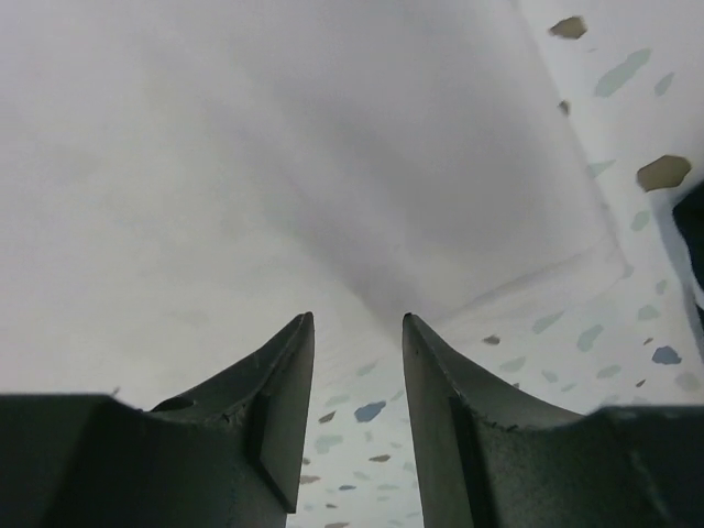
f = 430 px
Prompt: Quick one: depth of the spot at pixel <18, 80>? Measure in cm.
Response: 12.7

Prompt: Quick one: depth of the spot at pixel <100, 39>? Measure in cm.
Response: 12.1

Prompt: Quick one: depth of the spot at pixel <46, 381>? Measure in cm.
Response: 20.9

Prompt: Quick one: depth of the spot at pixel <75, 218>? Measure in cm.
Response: 15.6

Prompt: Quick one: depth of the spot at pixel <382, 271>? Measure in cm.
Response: 17.7

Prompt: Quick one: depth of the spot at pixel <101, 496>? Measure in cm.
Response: 3.4

